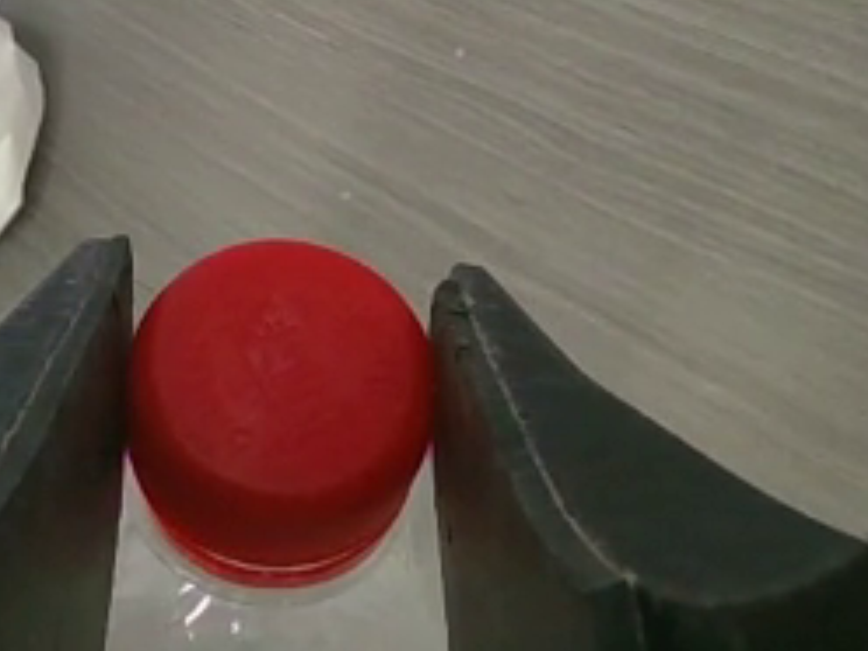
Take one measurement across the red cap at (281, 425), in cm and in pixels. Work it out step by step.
True size ≈ 3.3 cm
Opposite edges: (281, 243), (281, 582)
Apparent size = 582 − 243 = 339 px
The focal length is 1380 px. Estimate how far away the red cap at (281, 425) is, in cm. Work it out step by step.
Depth = focal length × true size / apparent size = 1380 × 3.3 / 339 = 13.4 cm
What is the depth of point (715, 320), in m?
0.431
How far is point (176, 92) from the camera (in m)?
0.615
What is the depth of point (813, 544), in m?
0.075
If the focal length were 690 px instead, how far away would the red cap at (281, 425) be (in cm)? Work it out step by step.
Depth = focal length × true size / apparent size = 690 × 3.3 / 339 = 6.7 cm
